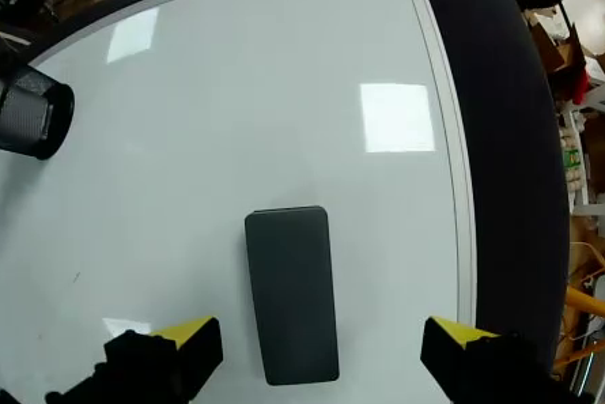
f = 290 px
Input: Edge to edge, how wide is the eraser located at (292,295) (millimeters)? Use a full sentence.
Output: The breadth of the eraser located at (292,295) is about 46 millimetres.
